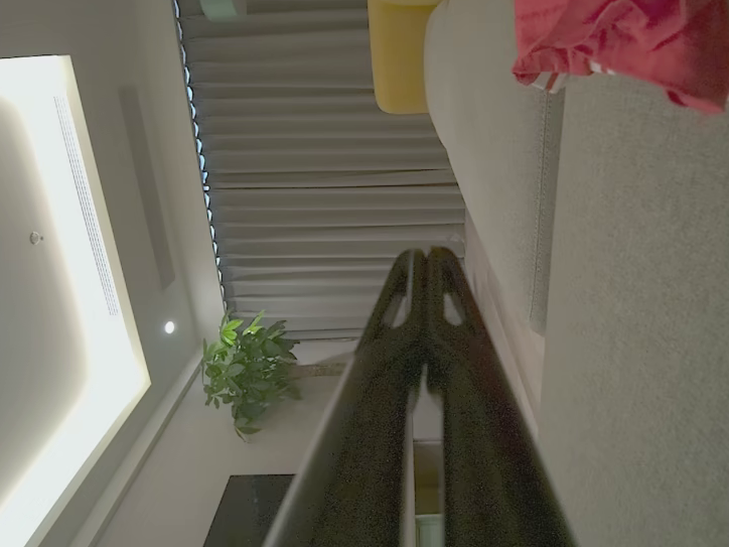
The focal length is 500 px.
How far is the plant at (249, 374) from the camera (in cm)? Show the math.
Physical size ≈ 72.9 cm
Edges: (247, 325), (253, 432)
Apparent size = sqrt((253 - 247)^2 + (432 - 325)^2) = 107 px
Distance = focal length * physical size / apparent size = 500 * 72.9 / 107 = 340.7 cm
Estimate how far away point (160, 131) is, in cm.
366.9
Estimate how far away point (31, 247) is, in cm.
264.5
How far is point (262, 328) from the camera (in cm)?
362.3
